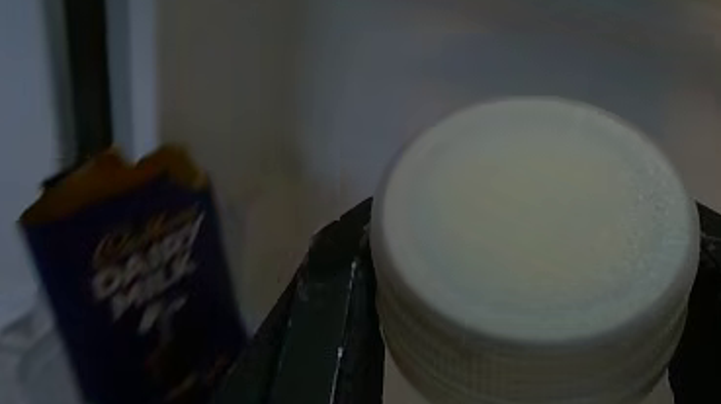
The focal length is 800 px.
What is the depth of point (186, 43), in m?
0.202
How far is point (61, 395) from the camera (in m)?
0.194
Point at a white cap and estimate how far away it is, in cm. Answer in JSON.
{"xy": [536, 242], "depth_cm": 8.2}
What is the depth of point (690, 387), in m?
0.084
